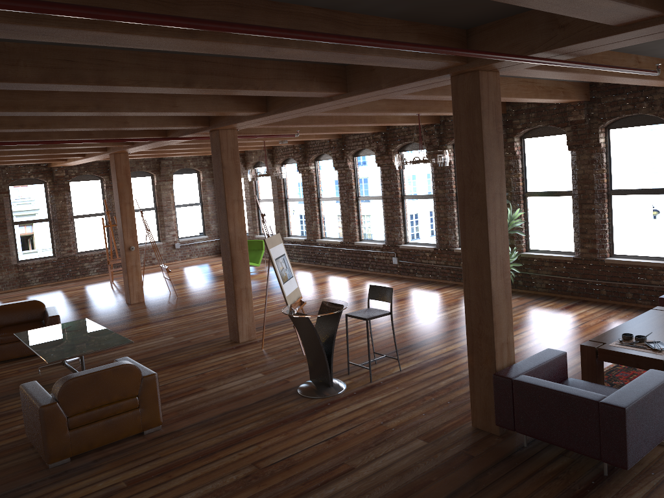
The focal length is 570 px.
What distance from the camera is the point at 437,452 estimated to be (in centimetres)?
472

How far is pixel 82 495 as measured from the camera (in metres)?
4.49

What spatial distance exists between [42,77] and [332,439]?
12.2 feet

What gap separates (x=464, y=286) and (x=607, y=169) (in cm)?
512

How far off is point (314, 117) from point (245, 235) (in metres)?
2.23

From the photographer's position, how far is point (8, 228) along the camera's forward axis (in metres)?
14.6

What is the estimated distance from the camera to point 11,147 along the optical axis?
29.7 ft

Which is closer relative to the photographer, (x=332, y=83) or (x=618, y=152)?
(x=332, y=83)

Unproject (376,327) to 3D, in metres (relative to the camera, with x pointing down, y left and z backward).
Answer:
(1.57, -0.66, -8.57)

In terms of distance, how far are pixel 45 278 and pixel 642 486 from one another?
14.8 metres

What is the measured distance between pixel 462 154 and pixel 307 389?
304 centimetres

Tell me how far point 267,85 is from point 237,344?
442 centimetres

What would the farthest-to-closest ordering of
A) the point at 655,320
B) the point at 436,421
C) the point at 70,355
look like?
the point at 70,355, the point at 655,320, the point at 436,421

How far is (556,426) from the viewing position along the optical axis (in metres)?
4.34

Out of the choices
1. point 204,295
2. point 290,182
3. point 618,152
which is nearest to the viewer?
point 618,152

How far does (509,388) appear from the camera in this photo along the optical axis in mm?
4623

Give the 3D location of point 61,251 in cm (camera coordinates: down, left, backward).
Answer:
(77, 726, -1540)

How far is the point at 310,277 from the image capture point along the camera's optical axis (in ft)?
43.1

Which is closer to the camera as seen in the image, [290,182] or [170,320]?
[170,320]

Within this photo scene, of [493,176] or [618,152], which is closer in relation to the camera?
[493,176]

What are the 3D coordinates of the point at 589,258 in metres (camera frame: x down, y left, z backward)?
(0.57, -4.07, -9.07)

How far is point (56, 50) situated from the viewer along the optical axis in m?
4.01

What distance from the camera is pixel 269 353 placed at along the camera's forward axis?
25.4ft
